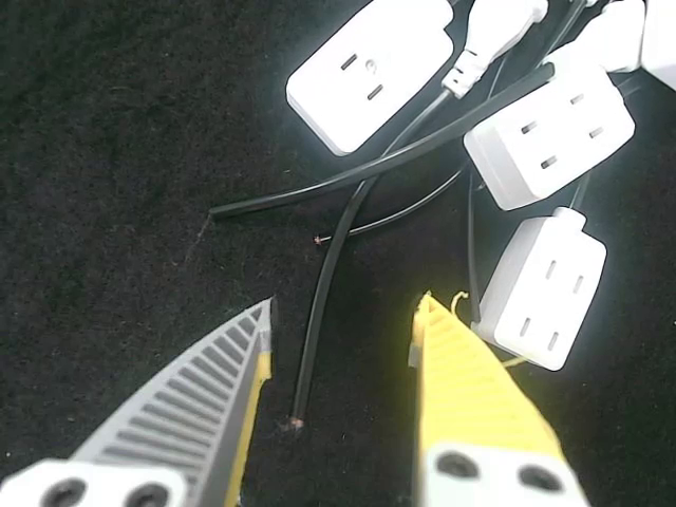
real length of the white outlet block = 5.2 centimetres
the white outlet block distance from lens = 15.8 centimetres
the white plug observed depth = 15.7 centimetres
